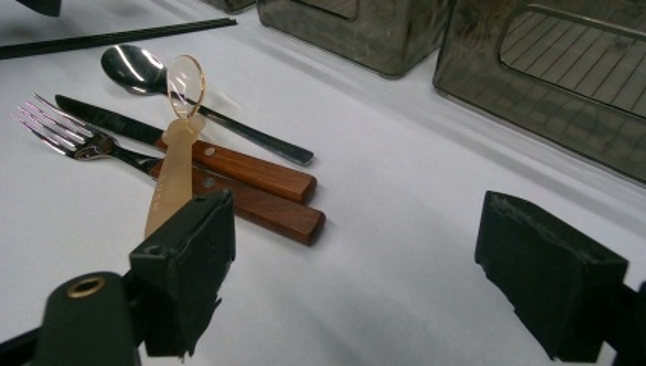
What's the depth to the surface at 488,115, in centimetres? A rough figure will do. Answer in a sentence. The estimated depth of the surface at 488,115 from the camera is 20 cm.
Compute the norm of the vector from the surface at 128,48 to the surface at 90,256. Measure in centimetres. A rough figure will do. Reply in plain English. Straight-line distance, the surface at 128,48 to the surface at 90,256: 15 cm.
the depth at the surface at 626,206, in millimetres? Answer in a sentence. In camera coordinates, the surface at 626,206 has a depth of 153 mm.
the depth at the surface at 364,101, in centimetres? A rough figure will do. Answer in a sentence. The camera is separated from the surface at 364,101 by 21 cm.
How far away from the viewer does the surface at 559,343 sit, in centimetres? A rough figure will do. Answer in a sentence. The z-distance from the camera to the surface at 559,343 is 7 cm.
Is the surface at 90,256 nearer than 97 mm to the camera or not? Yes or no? No.
